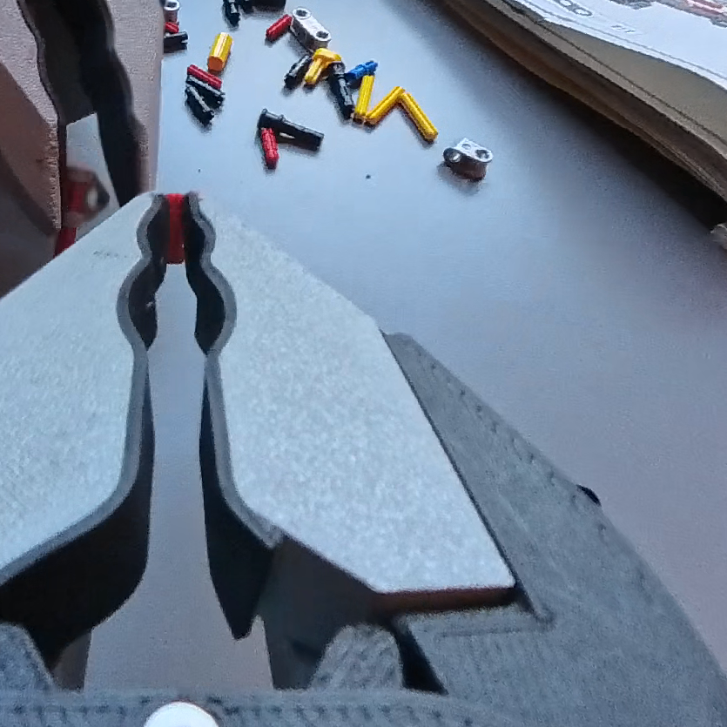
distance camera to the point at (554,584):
75 millimeters
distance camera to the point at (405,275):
230 millimeters
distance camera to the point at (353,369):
93 millimeters
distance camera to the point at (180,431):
185 millimeters
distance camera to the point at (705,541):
210 millimeters
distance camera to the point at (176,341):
198 millimeters
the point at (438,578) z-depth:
73 millimeters
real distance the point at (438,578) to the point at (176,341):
141 millimeters
